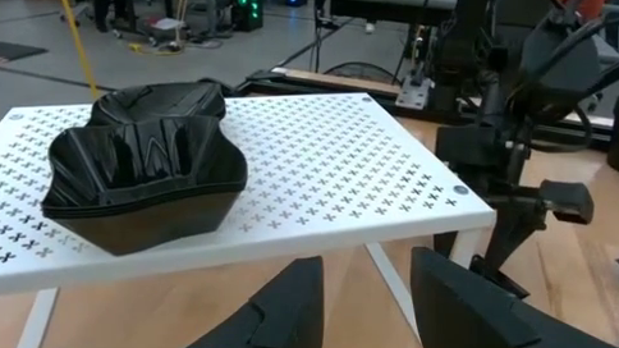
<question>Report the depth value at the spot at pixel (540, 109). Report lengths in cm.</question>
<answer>34.7 centimetres.</answer>
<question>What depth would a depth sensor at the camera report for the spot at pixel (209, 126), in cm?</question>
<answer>24.9 centimetres.</answer>
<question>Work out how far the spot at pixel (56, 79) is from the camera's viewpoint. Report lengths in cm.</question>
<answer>328.4 centimetres.</answer>
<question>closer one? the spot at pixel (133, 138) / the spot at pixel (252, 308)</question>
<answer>The spot at pixel (252, 308).</answer>
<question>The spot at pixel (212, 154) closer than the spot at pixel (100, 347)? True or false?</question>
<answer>True.</answer>
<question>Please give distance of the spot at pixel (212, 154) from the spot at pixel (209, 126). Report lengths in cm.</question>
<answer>2.3 centimetres.</answer>
